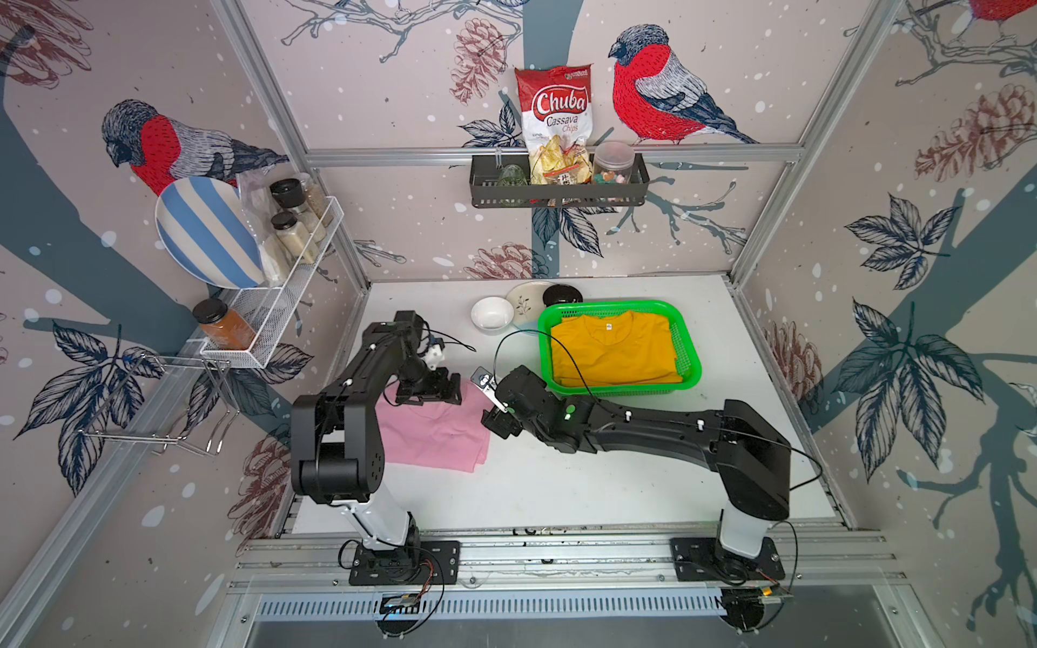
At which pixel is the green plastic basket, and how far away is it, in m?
(688, 366), 0.947 m
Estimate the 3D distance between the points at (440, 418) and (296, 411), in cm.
47.4
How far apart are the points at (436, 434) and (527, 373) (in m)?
0.298
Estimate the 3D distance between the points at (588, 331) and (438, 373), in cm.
41.3
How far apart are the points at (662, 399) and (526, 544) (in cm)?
45.4
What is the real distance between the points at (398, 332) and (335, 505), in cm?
26.6
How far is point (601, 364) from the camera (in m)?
0.987
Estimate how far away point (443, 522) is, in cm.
80.3
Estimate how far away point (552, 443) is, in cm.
59.7
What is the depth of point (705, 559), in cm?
74.2
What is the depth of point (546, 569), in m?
0.741
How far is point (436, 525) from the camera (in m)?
0.801
